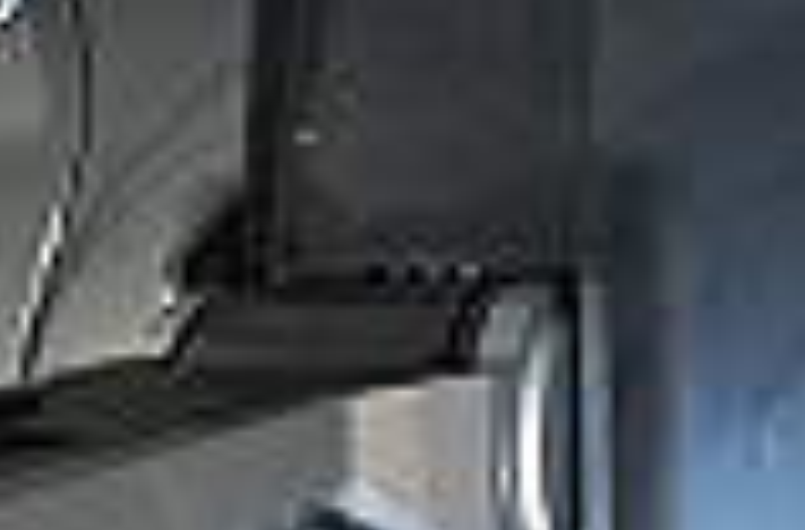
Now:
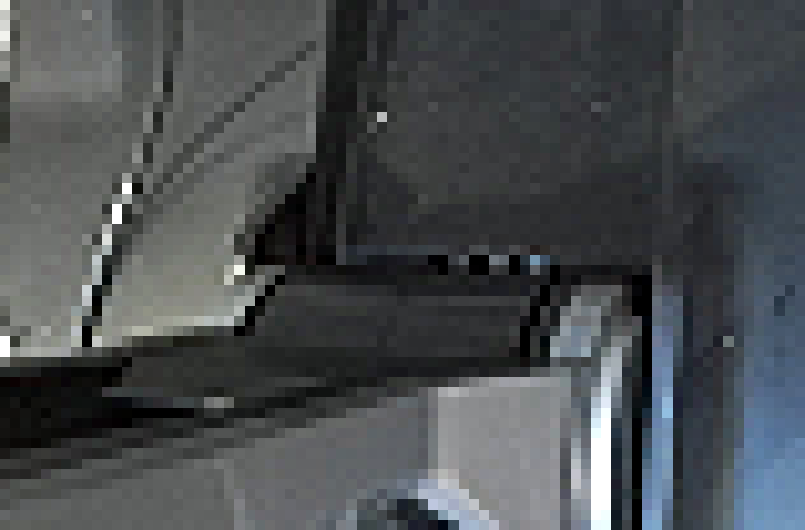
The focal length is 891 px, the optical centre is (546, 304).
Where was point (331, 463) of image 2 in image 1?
[232, 475]
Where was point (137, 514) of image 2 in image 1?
out of view
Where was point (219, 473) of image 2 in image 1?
[104, 490]
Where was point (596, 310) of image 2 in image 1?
[523, 311]
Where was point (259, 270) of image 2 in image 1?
[193, 294]
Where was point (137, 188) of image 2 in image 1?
[66, 221]
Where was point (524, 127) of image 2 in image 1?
[451, 136]
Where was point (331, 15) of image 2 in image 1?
[251, 36]
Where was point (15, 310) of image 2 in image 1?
out of view
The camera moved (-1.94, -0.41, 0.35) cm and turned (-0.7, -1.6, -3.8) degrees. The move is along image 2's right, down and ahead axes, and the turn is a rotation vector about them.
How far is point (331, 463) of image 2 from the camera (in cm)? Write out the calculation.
Same point in image 1: (232, 475)
Lens distortion: small
Corrected for the turn = (232, 475) rotated by (0.7, 1.6, 3.8) degrees = (250, 442)
Disparity in x = 250 - 331 = -81 px
Pixels from centre = 250 - 546 = -296 px
Depth = (focal length · move right - pixels from centre · move ahead) / disparity = (891 · (-1.94) - (-296) · 0.35) / (-81) = (-1728.54 - (-103.6)) / (-81) = -1624.94 / (-81) = 20.1 cm
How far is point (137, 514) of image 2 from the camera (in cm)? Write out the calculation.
Same point in image 1: out of view, so can't triangulate
Estimated depth ≈ 14.8 cm
